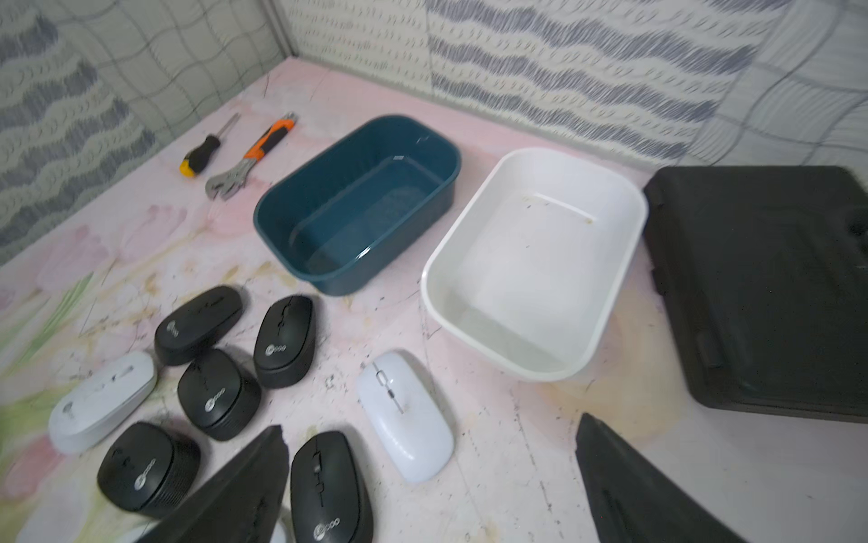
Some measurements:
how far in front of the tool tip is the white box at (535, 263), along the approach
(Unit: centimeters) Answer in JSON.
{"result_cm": 26.0}

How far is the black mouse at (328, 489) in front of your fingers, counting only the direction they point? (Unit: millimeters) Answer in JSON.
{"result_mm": 85}

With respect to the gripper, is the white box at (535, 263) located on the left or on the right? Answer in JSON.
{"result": "right"}

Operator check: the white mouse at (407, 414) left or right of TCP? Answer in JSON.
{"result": "left"}

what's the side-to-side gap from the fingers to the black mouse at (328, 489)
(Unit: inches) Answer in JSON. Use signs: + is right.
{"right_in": -3.4}

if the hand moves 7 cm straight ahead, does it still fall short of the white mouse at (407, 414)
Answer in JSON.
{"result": true}

